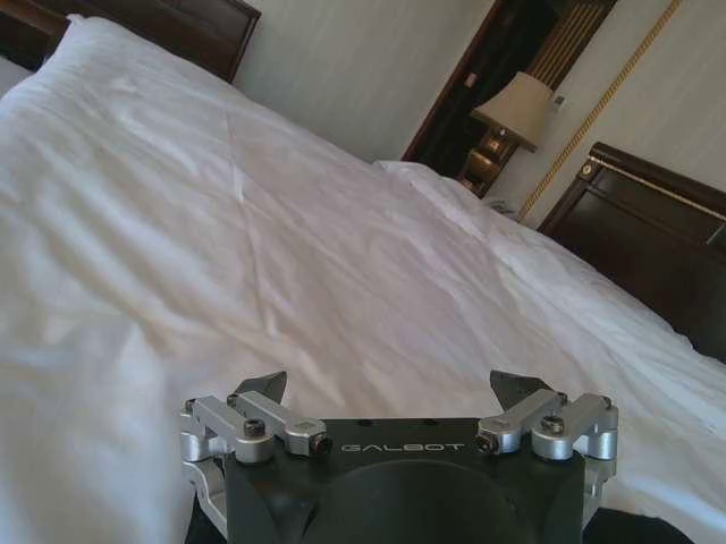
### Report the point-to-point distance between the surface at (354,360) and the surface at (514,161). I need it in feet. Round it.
Looks like 9 ft.

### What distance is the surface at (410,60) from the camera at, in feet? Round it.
11 ft, roughly.

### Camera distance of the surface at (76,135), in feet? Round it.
The surface at (76,135) sits about 2 ft away.

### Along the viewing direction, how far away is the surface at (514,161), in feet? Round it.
The surface at (514,161) sits about 9 ft away.

